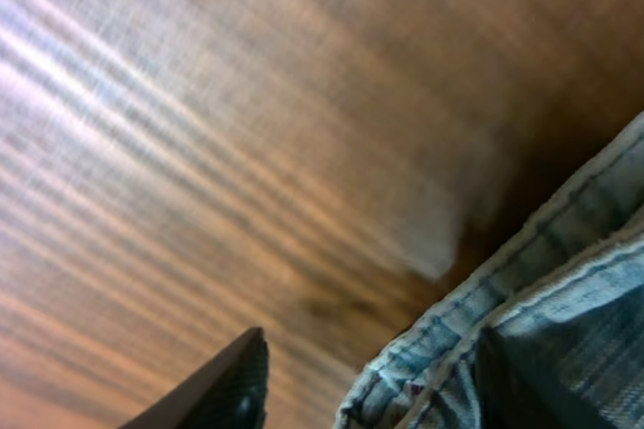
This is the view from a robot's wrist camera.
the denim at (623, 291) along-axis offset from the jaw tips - 0.7 cm
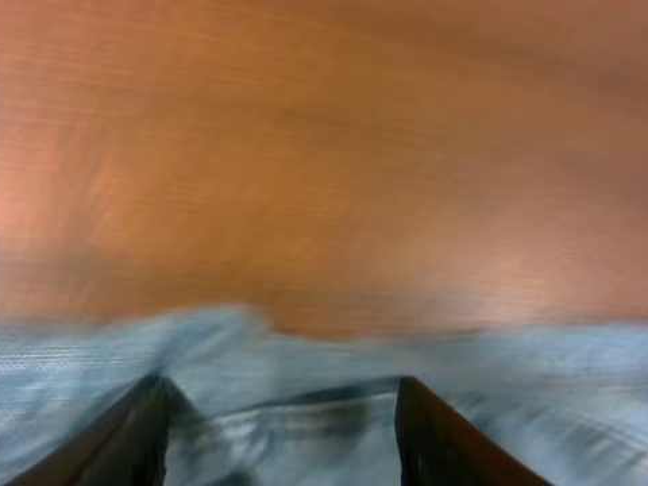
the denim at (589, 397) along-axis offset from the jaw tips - 5.4 cm
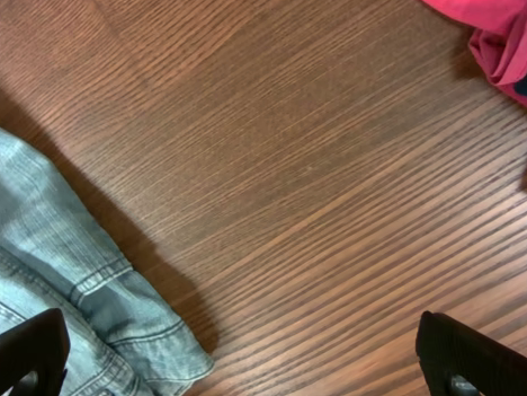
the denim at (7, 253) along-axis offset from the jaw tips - 12.6 cm
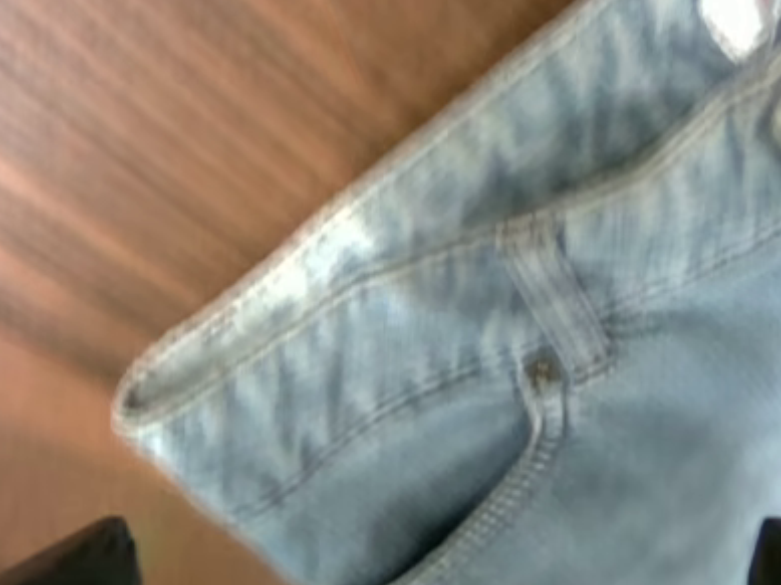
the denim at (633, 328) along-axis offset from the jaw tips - 8.4 cm
